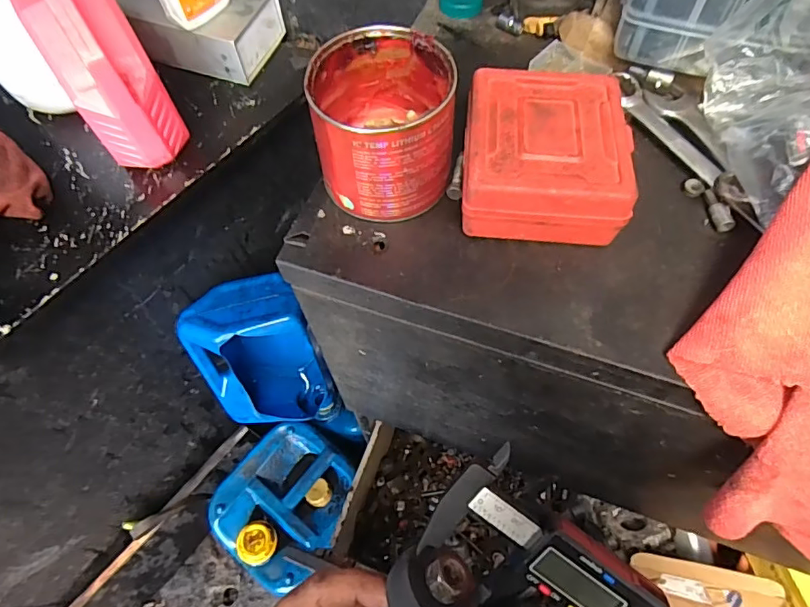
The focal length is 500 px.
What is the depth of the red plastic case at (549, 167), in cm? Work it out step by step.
Endpoints: (551, 72), (551, 243)
Actual span ≈ 12.6 cm
Span in pixels = 243 − 72 = 171 px
Distance = focal length × actual span ÷ span in pixels = 500 × 12.6 ÷ 171 = 36.8 cm
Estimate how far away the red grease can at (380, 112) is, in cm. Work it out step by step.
Endpoints: (380, 25), (380, 221)
Actual span ≈ 14.4 cm
Span in pixels = 221 − 25 = 196 px
Distance = focal length × actual span ÷ span in pixels = 500 × 14.4 ÷ 196 = 36.7 cm
